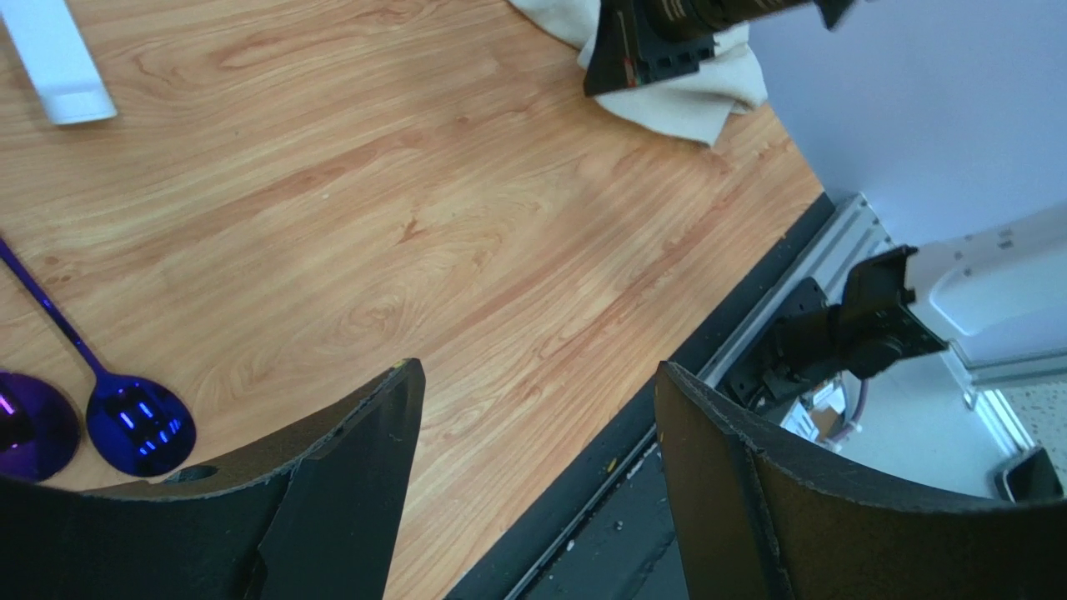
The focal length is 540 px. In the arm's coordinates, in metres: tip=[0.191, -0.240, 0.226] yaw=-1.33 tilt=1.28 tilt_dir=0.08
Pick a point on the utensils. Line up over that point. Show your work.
Utensils: at (132, 423)
Spot straight below the gripper: (371, 446)
Gap right in the image ≈ -0.121 m
Gap up in the image ≈ 0.002 m
Image right, in the arm's axes = (cos(yaw), sin(yaw)) = (cos(-1.33), sin(-1.33)) = (0.238, -0.971)
Image up, in the arm's axes = (-sin(yaw), cos(yaw)) = (0.971, 0.238)
Move = gap right × image right + gap up × image up = -0.121 × (0.238, -0.971) + 0.002 × (0.971, 0.238) = (-0.027, 0.118) m
Target = tip + move = (0.191, -0.240) + (-0.027, 0.118) = (0.164, -0.122) m
Distance to move = √((-0.027)² + 0.118²) = 0.121 m
Lined up before the move (within 0.02 m)? 0.121 ≥ 0.02, so no
